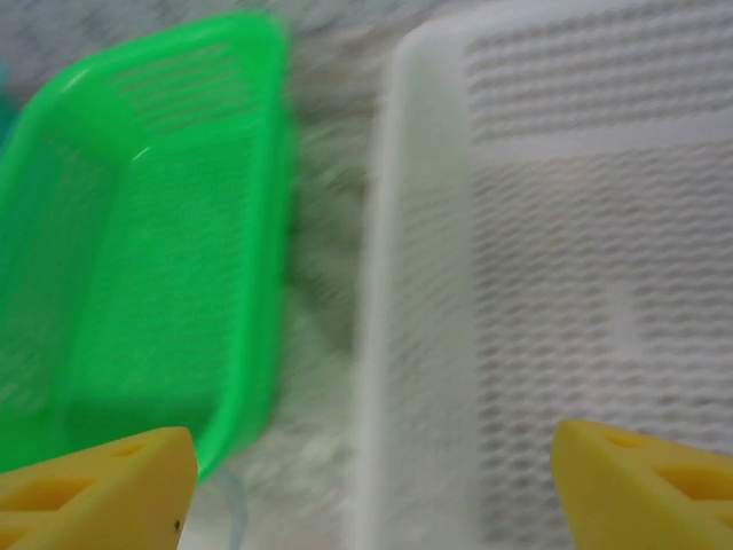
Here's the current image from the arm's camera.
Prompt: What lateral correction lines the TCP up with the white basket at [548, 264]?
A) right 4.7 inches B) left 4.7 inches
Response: A

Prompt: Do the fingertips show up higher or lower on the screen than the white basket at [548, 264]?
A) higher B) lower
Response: B

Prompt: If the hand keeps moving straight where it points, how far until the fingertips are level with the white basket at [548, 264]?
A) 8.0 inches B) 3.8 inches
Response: A

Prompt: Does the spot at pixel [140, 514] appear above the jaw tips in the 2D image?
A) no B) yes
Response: A

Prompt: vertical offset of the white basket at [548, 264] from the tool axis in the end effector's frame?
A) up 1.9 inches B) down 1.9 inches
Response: B

